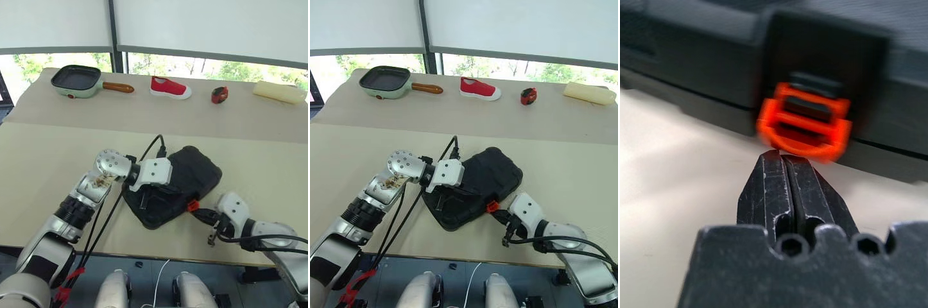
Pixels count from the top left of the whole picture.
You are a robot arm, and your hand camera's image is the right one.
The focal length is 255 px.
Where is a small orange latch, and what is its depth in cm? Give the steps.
Position in the image: (805, 124)
Opposite edges: (795, 154), (813, 94)
Apparent span = sqrt((813 - 795)^2 + (154 - 94)^2) = 63 px
Actual span ≈ 2.1 cm
Distance = focal length * actual span / apparent span = 255 * 2.1 / 63 = 8.5 cm
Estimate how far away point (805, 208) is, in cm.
6.4
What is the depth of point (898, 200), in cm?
10.9
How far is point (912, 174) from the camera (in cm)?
10.3
